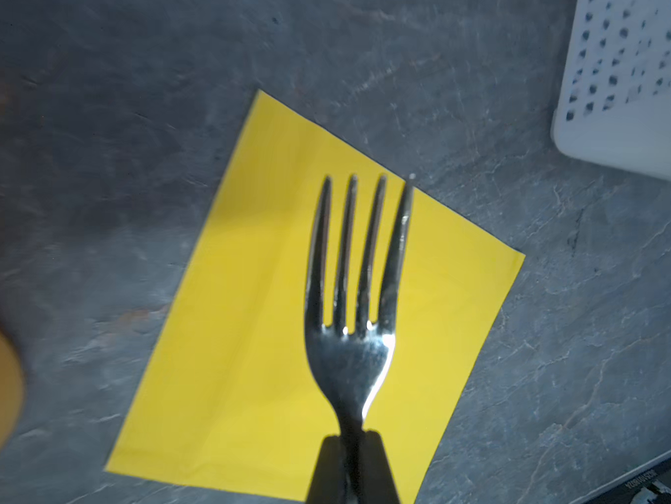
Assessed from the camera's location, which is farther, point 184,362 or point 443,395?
point 443,395

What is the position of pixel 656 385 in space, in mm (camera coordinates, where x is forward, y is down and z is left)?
(319, 124, -319)

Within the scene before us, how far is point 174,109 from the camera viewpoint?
0.526 feet

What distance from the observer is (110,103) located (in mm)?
153

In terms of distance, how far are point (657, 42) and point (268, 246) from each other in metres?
0.21

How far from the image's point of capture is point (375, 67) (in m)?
0.19

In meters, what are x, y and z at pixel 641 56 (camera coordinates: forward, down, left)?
(0.165, -0.091, -0.153)

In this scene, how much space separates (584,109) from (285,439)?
0.26 m

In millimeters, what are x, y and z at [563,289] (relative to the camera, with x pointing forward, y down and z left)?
(257, 27, -180)

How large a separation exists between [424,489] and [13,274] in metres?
0.28

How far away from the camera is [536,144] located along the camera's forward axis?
0.23 metres

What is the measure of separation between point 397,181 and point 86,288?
169 millimetres

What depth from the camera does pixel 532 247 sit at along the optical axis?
0.24 meters

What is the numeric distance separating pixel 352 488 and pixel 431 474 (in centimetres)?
20.8

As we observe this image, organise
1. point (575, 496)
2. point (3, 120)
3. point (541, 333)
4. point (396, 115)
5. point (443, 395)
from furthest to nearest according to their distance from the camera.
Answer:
point (575, 496) > point (541, 333) > point (443, 395) > point (396, 115) > point (3, 120)

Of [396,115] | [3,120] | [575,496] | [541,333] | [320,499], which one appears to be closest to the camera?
[320,499]

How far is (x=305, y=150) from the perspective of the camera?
18.0cm

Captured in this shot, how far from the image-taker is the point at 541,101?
0.22m

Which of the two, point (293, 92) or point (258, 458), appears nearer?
point (293, 92)

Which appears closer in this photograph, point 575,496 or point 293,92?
point 293,92

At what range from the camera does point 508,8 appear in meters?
0.21

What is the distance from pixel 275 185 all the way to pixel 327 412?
0.13 m

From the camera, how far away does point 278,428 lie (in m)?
0.20
